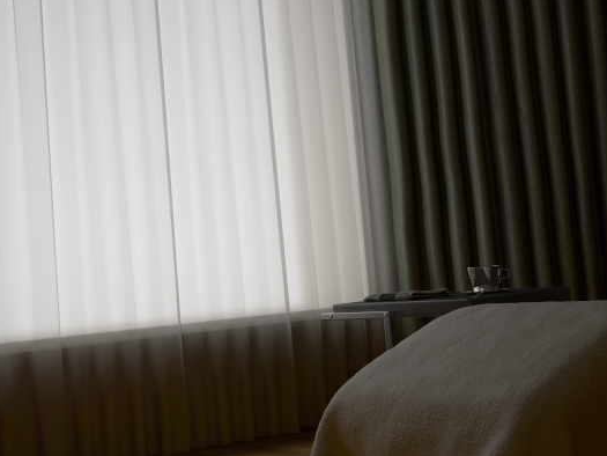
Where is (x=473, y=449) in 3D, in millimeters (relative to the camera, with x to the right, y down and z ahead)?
(318, 418, 1974)

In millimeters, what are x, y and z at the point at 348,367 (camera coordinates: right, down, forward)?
(171, 540, 4007)

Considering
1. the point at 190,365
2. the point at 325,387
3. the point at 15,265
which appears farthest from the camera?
the point at 325,387

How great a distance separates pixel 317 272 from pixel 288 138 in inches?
20.8

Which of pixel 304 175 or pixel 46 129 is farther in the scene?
pixel 304 175

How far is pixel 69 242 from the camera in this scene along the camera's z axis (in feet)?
11.0

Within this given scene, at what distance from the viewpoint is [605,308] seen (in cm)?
221

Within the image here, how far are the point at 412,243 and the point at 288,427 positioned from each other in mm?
878

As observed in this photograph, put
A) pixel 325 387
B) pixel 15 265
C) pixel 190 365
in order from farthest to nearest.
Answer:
1. pixel 325 387
2. pixel 190 365
3. pixel 15 265

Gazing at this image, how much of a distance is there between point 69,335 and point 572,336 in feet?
5.93

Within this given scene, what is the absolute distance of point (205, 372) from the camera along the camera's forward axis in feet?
11.9

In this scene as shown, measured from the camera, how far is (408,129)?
4125mm

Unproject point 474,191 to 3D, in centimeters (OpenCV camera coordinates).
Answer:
(65, -14, 401)

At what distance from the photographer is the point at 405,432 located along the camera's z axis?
83.8 inches

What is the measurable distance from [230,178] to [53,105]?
705mm

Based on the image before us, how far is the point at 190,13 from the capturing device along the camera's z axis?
369cm

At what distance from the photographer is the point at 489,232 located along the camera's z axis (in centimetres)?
398

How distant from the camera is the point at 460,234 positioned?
4.01 meters

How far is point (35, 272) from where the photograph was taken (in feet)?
10.7

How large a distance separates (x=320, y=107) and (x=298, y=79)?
138 millimetres

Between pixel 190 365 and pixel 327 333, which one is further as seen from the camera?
pixel 327 333

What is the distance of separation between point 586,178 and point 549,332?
1934mm

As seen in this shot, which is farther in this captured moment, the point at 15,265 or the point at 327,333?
the point at 327,333
